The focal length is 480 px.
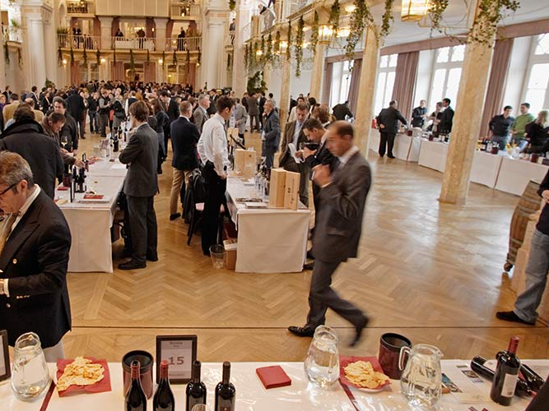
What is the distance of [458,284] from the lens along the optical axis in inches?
184

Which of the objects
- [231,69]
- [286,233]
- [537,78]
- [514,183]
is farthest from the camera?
[231,69]

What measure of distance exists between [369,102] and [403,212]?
3.79 meters

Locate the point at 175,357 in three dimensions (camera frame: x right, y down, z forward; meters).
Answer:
(-0.35, 0.53, 1.63)

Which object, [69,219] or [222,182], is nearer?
[69,219]

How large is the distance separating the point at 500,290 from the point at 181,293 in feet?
9.21

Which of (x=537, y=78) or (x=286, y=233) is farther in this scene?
(x=537, y=78)

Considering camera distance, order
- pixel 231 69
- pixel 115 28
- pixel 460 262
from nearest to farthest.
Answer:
1. pixel 460 262
2. pixel 231 69
3. pixel 115 28

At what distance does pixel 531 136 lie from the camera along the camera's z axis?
28.1 feet

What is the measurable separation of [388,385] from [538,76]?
38.1 feet

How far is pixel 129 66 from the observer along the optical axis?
98.0 feet

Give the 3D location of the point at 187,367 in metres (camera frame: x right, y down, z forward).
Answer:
(-0.31, 0.57, 1.65)

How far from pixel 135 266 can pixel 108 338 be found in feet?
4.29

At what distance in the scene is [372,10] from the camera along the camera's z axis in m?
9.77

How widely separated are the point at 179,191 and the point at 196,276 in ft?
6.27

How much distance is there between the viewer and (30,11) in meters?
20.2

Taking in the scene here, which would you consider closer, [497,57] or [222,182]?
[222,182]

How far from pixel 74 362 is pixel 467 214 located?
6490 millimetres

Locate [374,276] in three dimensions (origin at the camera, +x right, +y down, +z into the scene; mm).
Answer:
(903, 669, 4721)

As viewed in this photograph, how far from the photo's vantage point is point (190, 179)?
5.32 m

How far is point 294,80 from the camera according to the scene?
1999cm

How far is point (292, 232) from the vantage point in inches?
176

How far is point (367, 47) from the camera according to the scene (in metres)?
9.77
